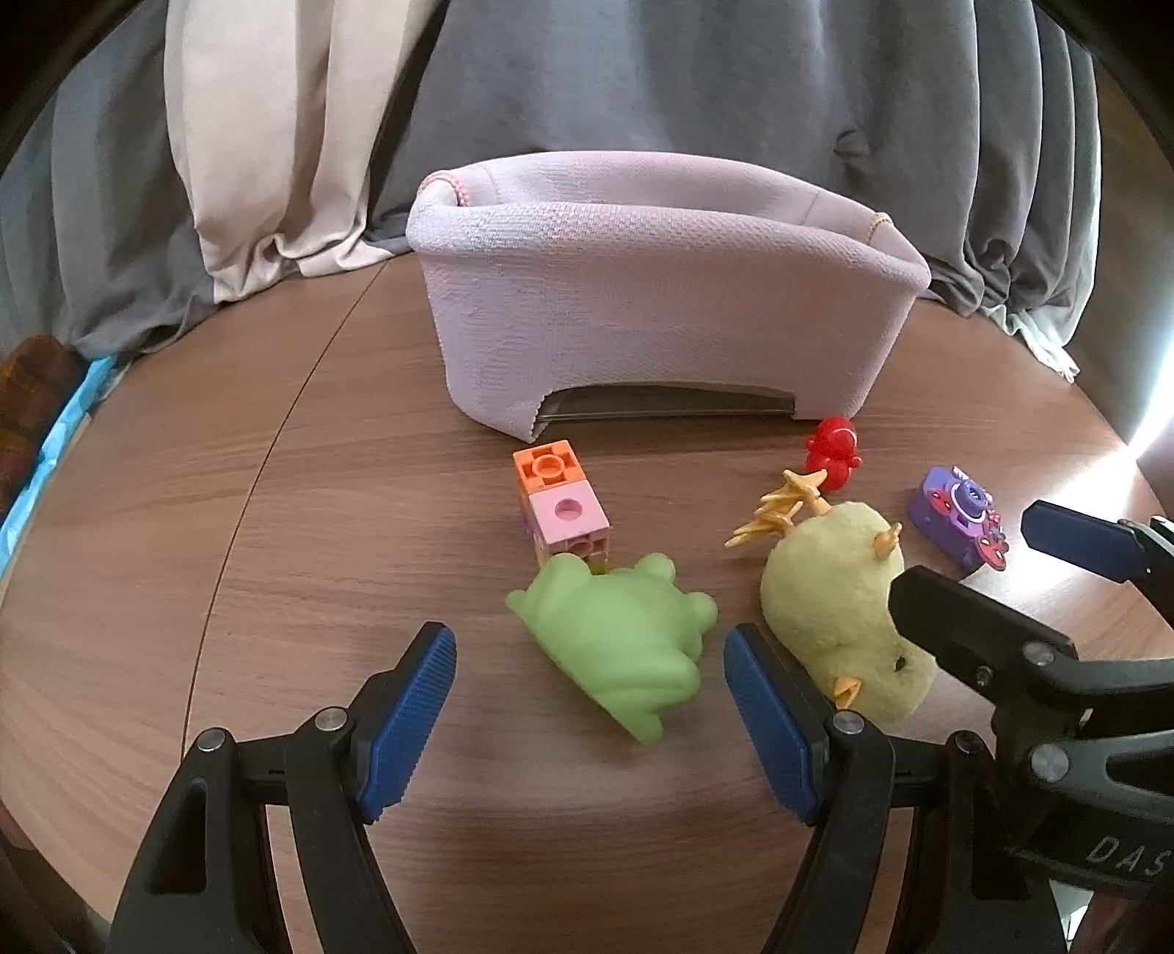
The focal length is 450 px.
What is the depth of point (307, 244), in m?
0.366
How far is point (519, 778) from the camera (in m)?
0.121
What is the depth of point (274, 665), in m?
0.138
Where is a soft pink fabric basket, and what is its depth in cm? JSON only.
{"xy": [572, 269], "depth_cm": 13.9}
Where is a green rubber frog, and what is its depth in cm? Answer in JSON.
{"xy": [625, 634], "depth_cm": 10.2}
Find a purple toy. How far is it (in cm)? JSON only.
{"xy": [952, 508], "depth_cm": 16.8}
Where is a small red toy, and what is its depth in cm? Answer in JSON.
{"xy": [833, 445], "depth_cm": 17.7}
